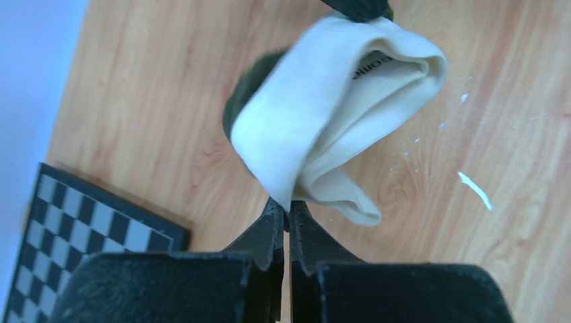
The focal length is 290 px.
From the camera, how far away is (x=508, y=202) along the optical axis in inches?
8.11

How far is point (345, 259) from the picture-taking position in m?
0.073

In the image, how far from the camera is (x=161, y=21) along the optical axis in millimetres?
385

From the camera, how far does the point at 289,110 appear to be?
11.0 cm

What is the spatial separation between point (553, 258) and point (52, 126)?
2.164 ft

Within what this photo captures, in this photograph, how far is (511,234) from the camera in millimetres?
204

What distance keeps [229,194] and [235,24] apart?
0.193 metres

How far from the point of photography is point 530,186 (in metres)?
0.201

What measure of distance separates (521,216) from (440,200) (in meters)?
0.052

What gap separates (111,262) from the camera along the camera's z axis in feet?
0.111

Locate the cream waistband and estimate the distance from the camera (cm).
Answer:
(323, 121), 10.5 cm

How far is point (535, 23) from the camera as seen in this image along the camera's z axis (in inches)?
8.20

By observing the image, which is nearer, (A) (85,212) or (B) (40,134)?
(A) (85,212)

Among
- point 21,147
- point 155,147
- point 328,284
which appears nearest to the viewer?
point 328,284

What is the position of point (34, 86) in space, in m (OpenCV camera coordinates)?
(-0.400, -0.121, 0.448)

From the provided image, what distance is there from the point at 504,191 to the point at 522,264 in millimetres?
51

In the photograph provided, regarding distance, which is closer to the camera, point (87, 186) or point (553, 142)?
point (553, 142)

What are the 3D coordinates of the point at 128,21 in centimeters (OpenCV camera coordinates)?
(-23.4, -20.6, 41.6)
